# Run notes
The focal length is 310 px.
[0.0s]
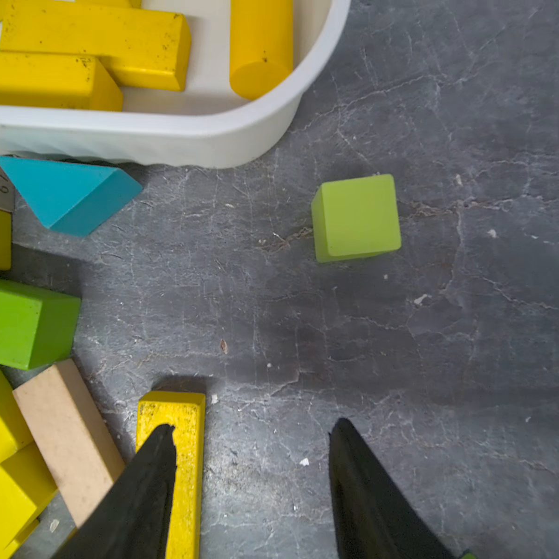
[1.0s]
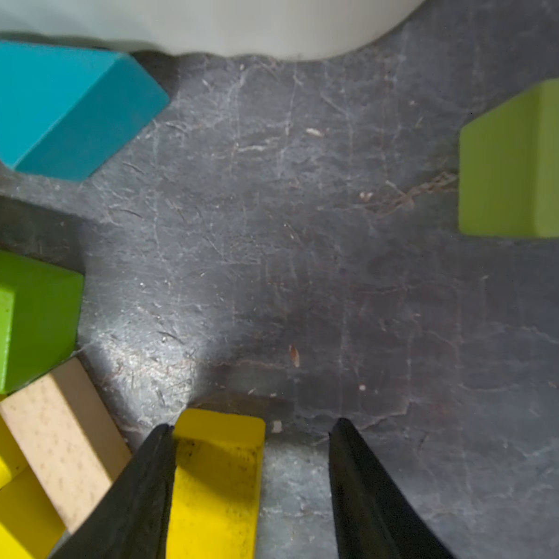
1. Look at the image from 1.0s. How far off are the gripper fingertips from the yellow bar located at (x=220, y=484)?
About 1.6 cm
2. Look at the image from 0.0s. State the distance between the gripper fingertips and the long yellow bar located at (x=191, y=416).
About 5.7 cm
